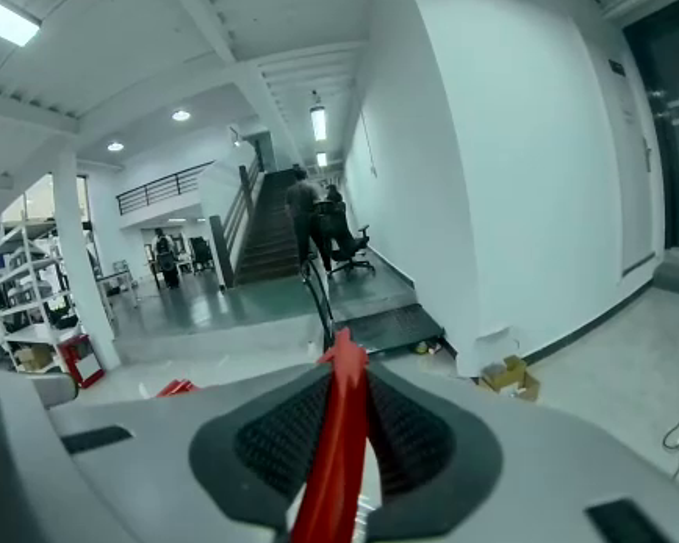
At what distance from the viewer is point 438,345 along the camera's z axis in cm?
172.4

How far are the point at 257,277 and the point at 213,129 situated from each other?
6581mm

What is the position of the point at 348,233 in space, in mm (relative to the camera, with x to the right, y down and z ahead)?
(111, -484, 3029)

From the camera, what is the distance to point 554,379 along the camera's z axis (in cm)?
112.0

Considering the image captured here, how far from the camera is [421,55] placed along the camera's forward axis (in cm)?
100.5

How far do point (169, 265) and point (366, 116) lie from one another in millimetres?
5443

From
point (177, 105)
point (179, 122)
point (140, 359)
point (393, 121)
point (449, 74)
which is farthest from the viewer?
point (179, 122)

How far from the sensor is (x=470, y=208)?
3.516 ft

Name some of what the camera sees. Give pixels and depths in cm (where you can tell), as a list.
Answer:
- cart (374, 316): 224.5 cm
- red strip (334, 471)

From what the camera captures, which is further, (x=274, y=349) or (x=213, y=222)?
(x=213, y=222)

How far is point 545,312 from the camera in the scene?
47.54 inches

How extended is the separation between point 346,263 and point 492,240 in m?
2.452

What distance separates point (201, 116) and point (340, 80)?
6.488m

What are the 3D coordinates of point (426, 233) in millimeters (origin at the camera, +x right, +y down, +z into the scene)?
(664, -282, 1728)

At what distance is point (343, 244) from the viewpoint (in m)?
3.061

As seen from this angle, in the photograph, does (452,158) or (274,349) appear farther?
(274,349)

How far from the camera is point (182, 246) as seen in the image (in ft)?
26.448

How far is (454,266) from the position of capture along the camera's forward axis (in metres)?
1.385
